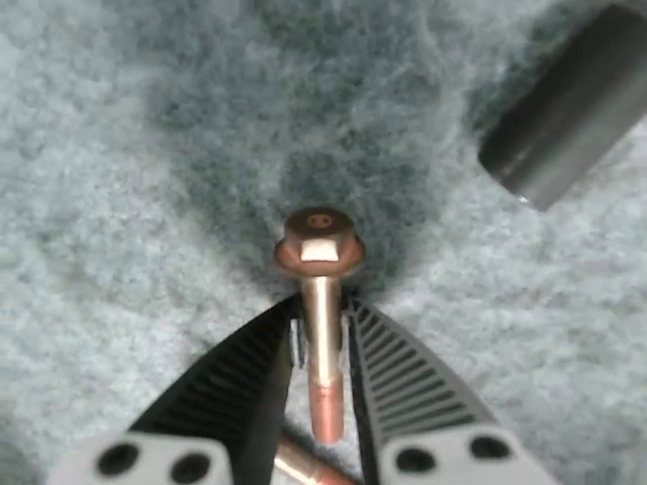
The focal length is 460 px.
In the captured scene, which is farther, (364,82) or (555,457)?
(555,457)

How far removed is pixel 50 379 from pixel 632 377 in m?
0.170

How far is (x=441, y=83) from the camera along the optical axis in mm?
93

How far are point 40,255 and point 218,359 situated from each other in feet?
0.197

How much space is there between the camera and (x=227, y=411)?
89 millimetres

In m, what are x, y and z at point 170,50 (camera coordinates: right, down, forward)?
(-0.032, -0.040, 0.095)

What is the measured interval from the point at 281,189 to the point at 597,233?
0.241 feet

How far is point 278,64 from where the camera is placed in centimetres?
9.4

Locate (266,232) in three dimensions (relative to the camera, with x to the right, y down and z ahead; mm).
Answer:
(-15, -2, 113)

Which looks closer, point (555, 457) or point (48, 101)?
point (48, 101)

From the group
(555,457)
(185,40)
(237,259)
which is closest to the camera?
(185,40)

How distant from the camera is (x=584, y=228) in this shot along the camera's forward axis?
0.343 ft

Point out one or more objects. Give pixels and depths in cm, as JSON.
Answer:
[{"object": "bolt", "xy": [320, 355], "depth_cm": 11.4}]

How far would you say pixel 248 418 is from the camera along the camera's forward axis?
0.090 m

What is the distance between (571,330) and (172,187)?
4.18 inches

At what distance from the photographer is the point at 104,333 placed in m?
0.133

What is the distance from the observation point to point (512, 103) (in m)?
0.094

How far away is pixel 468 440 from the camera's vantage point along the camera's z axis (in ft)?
0.246
